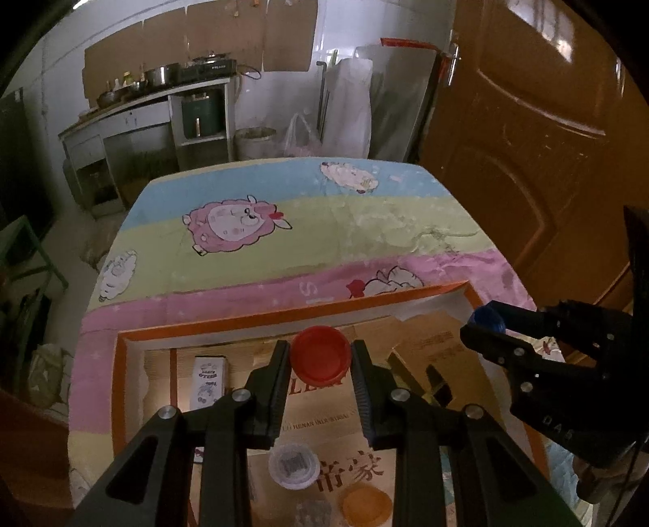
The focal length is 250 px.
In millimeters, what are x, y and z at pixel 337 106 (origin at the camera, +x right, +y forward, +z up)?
(79, 1028, 899)

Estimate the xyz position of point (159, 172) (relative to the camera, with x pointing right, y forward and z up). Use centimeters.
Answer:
(-108.3, 128.4, 74.1)

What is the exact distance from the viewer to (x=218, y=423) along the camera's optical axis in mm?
64

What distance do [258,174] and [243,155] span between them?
1.29 m

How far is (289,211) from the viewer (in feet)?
0.97

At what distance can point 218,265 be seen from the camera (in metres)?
0.23

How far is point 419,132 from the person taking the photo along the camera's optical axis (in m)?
0.91

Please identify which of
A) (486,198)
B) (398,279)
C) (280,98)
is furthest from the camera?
(280,98)

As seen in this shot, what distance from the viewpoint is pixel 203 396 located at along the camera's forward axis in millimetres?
140

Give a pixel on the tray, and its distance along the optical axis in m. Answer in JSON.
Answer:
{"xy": [122, 389], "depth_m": 0.123}

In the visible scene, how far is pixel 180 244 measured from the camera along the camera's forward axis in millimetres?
247

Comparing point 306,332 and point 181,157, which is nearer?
point 306,332

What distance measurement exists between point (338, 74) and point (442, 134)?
2.035ft

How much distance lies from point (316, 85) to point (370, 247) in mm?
1796

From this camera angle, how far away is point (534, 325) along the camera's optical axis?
12.5 cm

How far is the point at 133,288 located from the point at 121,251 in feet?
0.25

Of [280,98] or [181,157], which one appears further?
[280,98]

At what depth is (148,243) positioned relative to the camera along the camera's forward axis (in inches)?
9.65
